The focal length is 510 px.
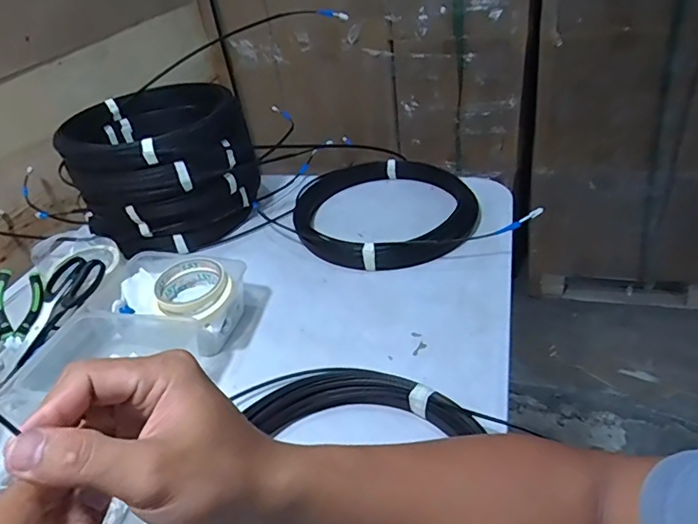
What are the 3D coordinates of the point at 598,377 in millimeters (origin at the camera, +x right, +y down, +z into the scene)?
(671, 311, 1359)

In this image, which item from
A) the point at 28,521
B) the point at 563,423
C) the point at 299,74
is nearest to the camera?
the point at 28,521

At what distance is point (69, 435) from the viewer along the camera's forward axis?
216mm

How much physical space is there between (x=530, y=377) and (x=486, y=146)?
646mm

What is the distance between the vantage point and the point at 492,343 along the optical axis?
556 millimetres

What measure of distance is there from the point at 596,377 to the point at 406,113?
34.84 inches

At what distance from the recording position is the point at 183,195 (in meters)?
0.741

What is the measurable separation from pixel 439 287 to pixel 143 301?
0.382 m

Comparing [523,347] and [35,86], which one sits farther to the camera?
[523,347]

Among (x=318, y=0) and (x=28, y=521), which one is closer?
(x=28, y=521)

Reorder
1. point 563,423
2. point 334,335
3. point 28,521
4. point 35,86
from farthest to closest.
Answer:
1. point 563,423
2. point 35,86
3. point 334,335
4. point 28,521

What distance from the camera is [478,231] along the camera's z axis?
776 millimetres

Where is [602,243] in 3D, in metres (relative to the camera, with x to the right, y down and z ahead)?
(0.740, -0.054, 1.475)

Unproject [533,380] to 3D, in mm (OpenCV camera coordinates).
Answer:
(502, 322, 1376)

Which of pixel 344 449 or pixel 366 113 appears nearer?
pixel 344 449

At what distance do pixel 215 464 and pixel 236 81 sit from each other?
4.813 ft

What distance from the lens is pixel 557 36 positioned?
3.938 feet

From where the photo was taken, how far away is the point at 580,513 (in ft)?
1.049

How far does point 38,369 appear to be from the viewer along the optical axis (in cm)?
60.9

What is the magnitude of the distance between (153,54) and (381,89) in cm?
58.2

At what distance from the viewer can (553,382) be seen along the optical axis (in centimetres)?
137.0

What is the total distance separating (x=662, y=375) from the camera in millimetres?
1317

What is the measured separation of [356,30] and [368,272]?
0.846 meters
